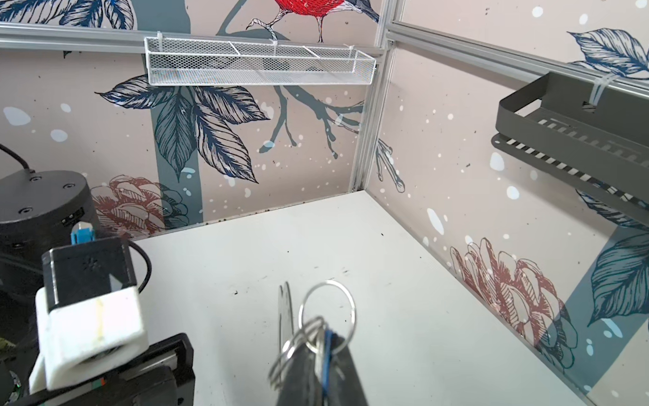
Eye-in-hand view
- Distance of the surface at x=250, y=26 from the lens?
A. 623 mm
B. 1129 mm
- A. 623 mm
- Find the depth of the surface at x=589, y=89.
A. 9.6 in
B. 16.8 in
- B. 16.8 in
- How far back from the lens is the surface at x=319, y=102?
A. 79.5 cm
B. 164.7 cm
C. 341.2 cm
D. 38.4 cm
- A. 79.5 cm
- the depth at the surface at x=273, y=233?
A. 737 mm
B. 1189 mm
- A. 737 mm
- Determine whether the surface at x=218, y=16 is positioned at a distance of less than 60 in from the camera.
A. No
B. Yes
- B. Yes
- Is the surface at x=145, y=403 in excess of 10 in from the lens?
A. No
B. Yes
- A. No
